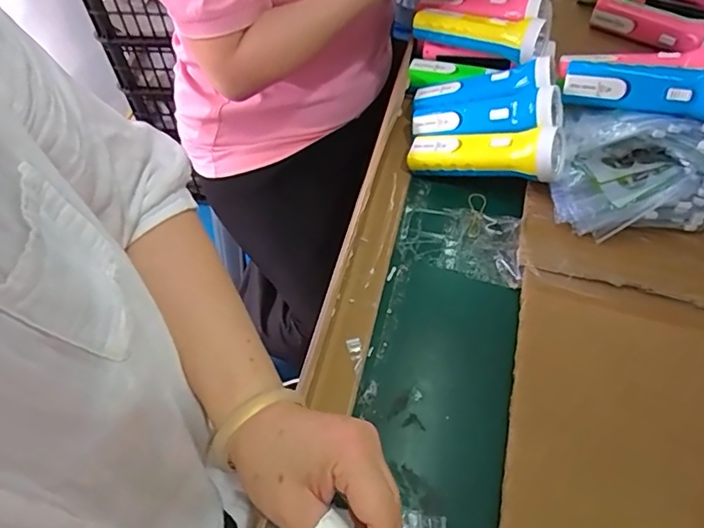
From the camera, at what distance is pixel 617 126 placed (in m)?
0.520

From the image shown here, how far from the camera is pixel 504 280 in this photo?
0.511m

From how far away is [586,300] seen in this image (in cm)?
48.9

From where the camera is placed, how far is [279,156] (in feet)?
2.796

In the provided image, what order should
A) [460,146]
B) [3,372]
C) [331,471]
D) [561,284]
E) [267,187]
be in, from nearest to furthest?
[3,372], [331,471], [561,284], [460,146], [267,187]

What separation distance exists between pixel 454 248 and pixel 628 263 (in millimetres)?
168

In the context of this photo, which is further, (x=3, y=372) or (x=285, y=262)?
(x=285, y=262)

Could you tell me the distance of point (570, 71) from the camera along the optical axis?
1.793 feet

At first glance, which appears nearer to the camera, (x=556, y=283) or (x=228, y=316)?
(x=228, y=316)

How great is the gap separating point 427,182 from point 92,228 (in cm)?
40.2

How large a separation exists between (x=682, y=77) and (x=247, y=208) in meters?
0.626

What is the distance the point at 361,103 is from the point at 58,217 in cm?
64.1

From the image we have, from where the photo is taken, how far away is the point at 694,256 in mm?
505

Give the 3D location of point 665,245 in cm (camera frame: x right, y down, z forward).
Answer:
(31.1, -1.8, 51.1)

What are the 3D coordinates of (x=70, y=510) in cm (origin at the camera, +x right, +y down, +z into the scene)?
(-12.3, 10.8, 23.2)

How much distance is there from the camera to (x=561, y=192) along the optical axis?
528 mm

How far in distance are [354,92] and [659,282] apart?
20.28 inches

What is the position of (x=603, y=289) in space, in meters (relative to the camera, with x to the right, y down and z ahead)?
(0.240, 0.024, 0.492)

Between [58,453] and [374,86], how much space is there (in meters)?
0.719

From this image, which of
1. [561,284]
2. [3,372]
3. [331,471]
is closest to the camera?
[3,372]

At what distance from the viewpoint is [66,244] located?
26.2 centimetres

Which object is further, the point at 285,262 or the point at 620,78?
the point at 285,262

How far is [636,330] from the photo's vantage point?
47.2 centimetres
